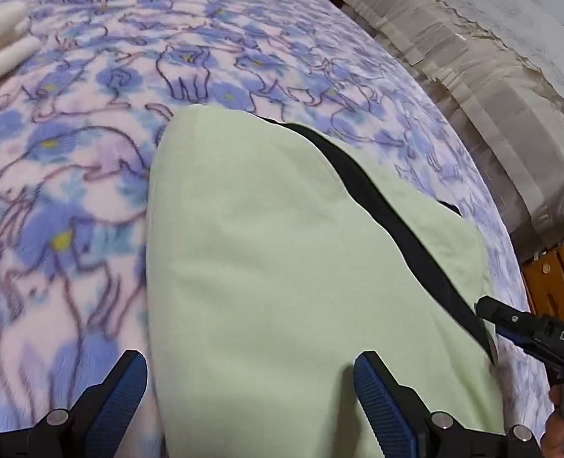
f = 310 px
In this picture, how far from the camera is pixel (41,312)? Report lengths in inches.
5.0 inches.
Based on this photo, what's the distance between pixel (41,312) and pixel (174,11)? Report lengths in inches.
18.1 inches.
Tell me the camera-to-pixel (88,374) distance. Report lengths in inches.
4.9 inches.
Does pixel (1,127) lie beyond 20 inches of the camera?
Nope.
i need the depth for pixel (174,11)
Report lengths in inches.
14.8 inches.
